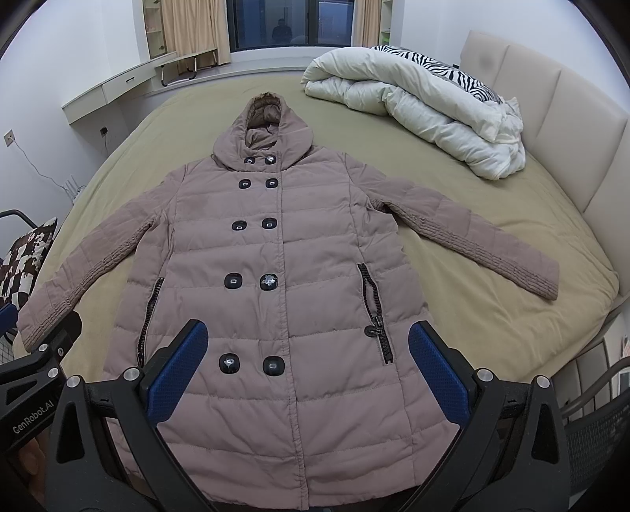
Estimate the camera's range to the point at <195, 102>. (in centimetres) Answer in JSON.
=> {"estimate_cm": 100.9}
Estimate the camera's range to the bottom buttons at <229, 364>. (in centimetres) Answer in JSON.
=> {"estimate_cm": 26.7}
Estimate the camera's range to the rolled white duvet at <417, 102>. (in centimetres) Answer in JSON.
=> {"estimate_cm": 68.9}
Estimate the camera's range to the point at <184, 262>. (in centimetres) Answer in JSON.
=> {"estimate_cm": 35.8}
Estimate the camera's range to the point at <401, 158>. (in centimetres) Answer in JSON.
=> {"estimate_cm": 59.3}
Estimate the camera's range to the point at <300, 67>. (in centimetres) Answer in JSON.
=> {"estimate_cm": 201.9}
